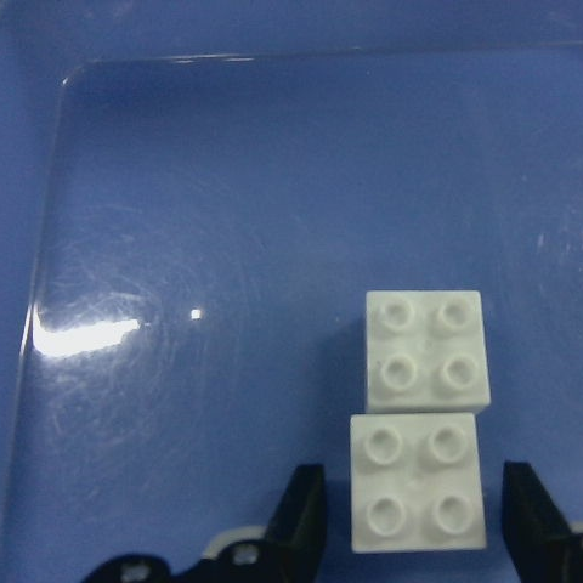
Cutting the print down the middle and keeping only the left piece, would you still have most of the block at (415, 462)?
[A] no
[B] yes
[A] no
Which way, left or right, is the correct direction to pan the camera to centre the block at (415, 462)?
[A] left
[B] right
[B] right
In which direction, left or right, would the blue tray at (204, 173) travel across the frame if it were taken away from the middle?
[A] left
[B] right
[A] left
